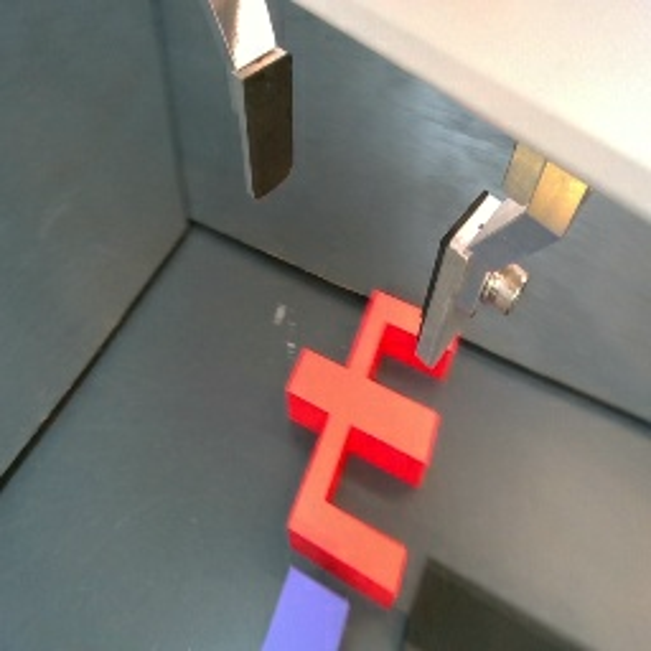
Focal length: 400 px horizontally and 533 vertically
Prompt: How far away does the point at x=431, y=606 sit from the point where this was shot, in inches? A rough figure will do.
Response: 9 in

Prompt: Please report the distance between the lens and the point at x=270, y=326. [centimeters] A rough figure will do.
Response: 34 cm

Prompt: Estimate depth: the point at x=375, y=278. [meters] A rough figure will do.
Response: 0.35 m

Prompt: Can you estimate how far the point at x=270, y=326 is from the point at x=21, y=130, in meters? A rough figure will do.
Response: 0.22 m

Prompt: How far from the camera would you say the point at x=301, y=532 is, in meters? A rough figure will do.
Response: 0.23 m

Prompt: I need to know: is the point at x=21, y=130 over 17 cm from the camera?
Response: yep

